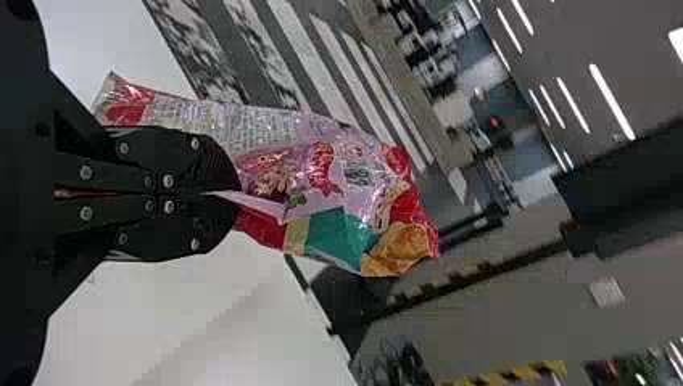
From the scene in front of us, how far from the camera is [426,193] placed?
14.986 feet

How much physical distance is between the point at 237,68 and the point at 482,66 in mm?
13698

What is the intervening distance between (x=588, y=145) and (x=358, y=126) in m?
6.904

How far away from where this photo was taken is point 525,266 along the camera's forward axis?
1175 mm

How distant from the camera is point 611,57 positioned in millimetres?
4361

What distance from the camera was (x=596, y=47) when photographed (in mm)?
4618

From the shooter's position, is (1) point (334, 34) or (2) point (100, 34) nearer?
(2) point (100, 34)

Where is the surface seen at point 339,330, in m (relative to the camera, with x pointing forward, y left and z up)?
(1.487, 0.034, -0.594)

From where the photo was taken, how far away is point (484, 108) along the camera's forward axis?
1401.4 centimetres

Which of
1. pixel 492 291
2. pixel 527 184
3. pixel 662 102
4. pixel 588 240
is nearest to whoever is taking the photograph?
pixel 588 240

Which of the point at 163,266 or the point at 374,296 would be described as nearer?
the point at 163,266

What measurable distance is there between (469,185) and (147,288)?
8783mm

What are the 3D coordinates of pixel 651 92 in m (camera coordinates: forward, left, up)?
(3.900, -3.422, 1.117)

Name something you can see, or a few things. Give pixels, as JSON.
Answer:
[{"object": "teal panel", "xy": [334, 232]}]

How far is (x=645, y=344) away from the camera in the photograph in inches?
68.84

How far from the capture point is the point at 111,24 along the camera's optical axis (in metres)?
0.447

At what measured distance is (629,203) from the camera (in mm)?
1100

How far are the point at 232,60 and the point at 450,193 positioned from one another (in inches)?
179.40
